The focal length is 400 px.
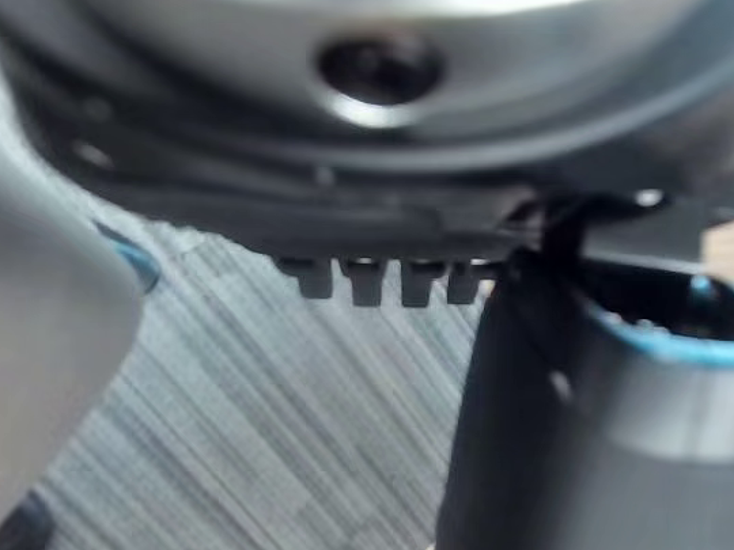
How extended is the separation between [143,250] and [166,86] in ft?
1.77

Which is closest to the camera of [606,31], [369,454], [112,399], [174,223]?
[606,31]

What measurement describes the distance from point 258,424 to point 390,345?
8.93 inches

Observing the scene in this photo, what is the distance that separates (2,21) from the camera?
46 mm

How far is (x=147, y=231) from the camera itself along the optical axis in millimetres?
528

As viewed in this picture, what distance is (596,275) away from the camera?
49mm

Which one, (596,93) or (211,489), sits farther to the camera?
(211,489)

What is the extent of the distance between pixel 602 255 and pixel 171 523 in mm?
657

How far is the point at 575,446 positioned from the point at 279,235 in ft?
0.18

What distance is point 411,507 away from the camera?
680 millimetres

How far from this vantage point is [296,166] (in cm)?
5.1

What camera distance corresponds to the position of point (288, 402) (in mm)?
597

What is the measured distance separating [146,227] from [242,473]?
0.35 metres

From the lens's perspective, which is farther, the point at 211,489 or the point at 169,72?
the point at 211,489

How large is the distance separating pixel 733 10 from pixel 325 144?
0.145ft

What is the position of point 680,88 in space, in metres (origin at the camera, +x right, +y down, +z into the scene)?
(0.033, -0.020, 0.040)

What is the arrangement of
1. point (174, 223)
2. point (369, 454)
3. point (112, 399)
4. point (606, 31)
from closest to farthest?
point (606, 31) → point (174, 223) → point (112, 399) → point (369, 454)

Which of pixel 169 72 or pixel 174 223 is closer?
pixel 169 72

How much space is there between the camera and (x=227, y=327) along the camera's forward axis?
565 mm

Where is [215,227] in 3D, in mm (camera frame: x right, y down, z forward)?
(-25, -8, 71)

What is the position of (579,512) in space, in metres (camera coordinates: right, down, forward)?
(0.024, 0.027, 0.042)

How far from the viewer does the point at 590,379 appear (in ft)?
0.14

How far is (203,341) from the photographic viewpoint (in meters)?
0.55
